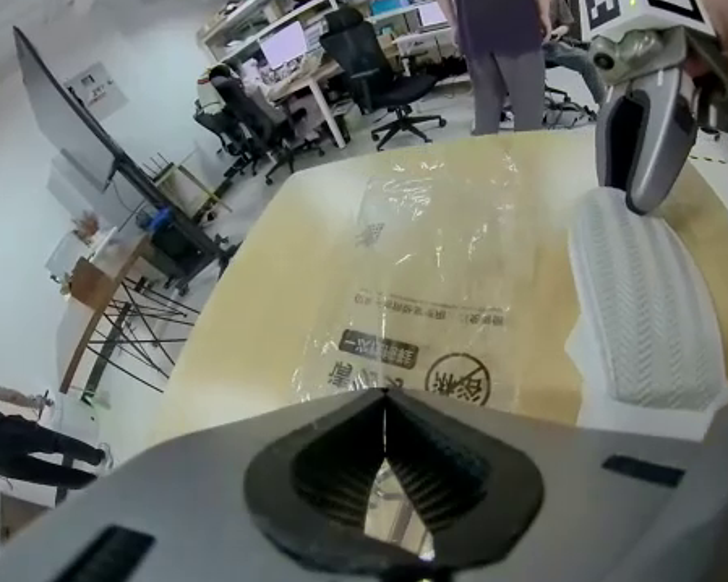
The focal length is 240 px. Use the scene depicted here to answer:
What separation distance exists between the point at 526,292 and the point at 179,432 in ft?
1.147

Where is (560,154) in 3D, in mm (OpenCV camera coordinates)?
(230, -158, 211)

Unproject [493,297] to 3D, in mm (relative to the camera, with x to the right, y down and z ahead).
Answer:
(95, 6, 166)

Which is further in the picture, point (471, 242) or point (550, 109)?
point (550, 109)

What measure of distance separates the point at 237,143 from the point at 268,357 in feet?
10.623

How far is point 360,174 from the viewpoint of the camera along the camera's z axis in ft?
1.090

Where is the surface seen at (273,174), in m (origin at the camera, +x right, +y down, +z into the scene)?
(-1.069, -1.333, 2.580)

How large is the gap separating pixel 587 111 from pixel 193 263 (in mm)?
3632

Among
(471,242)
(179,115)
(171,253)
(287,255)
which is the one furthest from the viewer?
(179,115)

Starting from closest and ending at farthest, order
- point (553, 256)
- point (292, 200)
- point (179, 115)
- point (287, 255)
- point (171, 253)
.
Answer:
point (553, 256) → point (287, 255) → point (292, 200) → point (171, 253) → point (179, 115)

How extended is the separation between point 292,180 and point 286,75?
2.867 metres

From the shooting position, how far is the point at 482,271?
0.594ft

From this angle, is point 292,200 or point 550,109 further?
point 550,109

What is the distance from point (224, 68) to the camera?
4.710ft

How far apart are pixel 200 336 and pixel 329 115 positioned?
8.136ft

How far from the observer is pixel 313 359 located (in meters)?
0.200

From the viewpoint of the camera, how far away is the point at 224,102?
1.599 meters

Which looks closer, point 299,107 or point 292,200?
point 292,200

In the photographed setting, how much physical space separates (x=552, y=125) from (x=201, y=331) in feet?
7.716

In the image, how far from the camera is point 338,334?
203 millimetres

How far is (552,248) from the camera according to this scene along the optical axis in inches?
6.49

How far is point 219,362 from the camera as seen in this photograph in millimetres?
239

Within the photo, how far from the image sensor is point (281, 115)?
6.322ft
